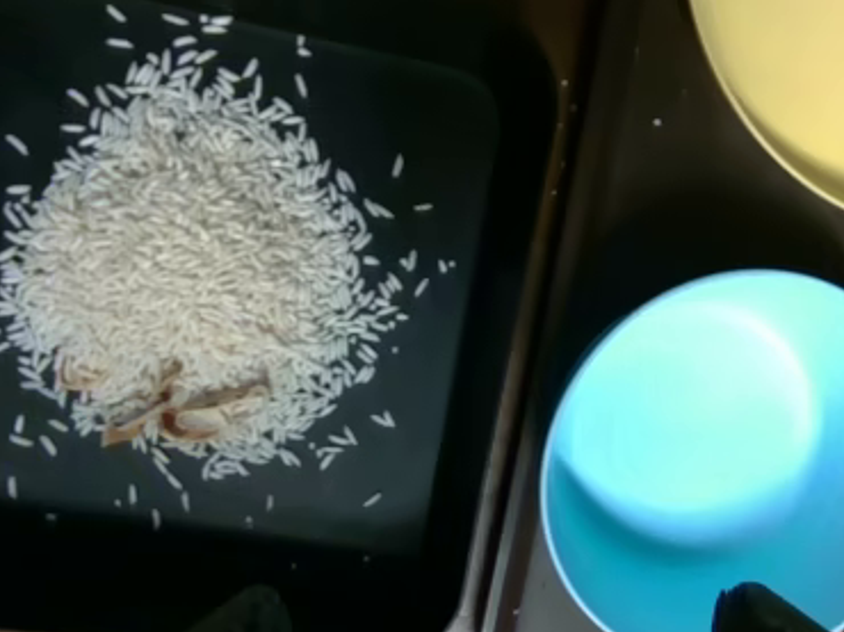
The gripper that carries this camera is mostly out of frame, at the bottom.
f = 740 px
Q1. How much further along its pointing direction must the tool tip go to reach the level of the blue bowl @ (744, 443)? Round it.
A1. 0.15 meters ahead.

Q2. can u tell if the blue bowl @ (744, 443) is left or right of gripper
A2. Hmm, right.

